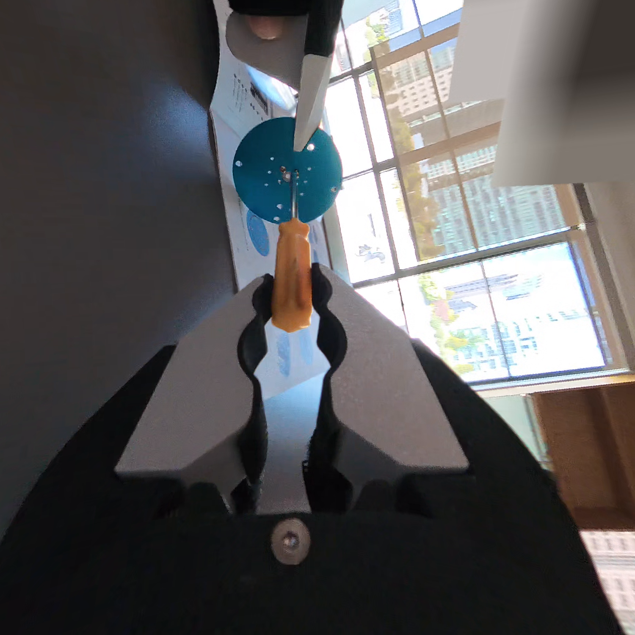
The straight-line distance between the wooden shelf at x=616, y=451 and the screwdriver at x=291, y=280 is 3.348 m.
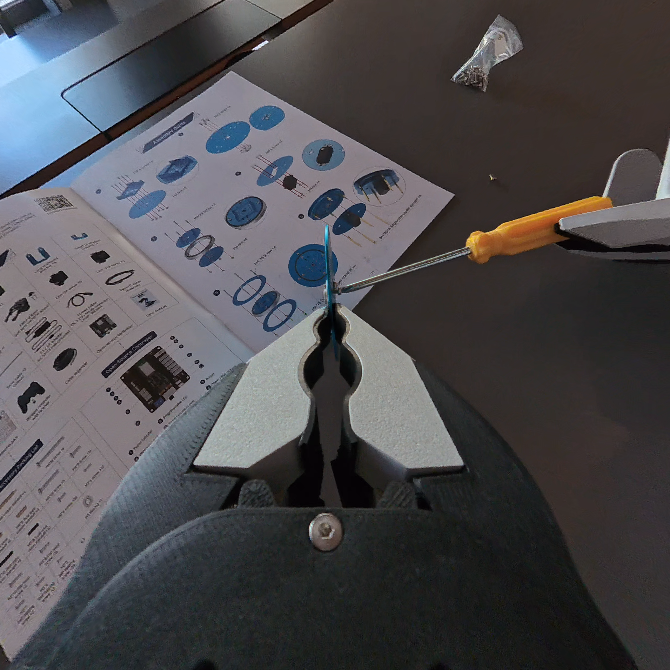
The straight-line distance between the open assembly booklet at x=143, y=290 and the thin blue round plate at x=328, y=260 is 0.161 m.
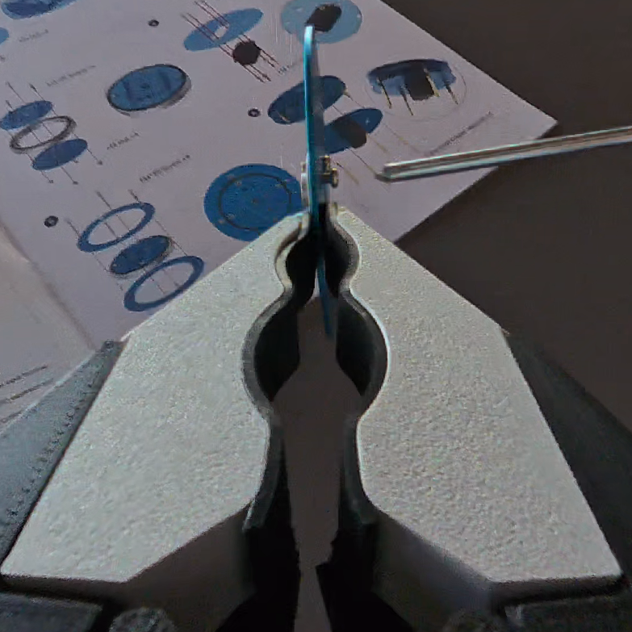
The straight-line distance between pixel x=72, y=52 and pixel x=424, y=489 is 0.294 m.
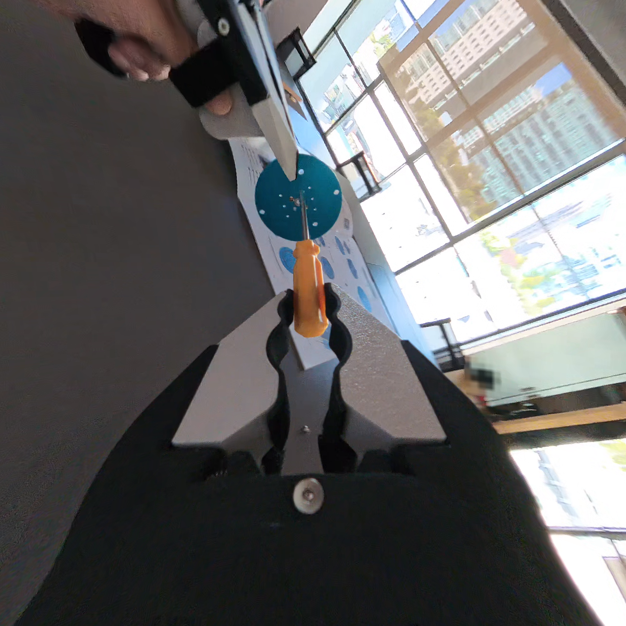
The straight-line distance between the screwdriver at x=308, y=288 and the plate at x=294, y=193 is 0.134 m.
